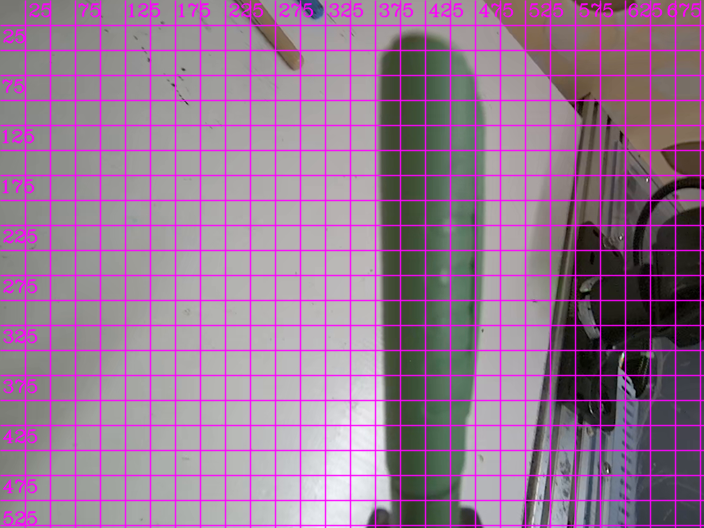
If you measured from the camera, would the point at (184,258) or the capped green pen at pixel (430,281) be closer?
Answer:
Of the two, the point at (184,258) and the capped green pen at pixel (430,281), the one nearest the camera is the capped green pen at pixel (430,281).
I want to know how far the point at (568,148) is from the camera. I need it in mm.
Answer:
The distance from the camera to the point at (568,148) is 461 mm.
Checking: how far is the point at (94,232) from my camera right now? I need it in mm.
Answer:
The distance from the camera to the point at (94,232) is 221 mm.
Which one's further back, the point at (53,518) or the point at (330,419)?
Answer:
In terms of distance to the camera, between the point at (53,518) and the point at (330,419) the larger belongs to the point at (330,419).
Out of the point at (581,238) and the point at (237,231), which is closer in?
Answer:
Of the point at (581,238) and the point at (237,231), the lower depth value goes to the point at (237,231).
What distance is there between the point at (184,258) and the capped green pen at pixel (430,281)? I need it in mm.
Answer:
The actual distance between the point at (184,258) and the capped green pen at pixel (430,281) is close to 205 mm.
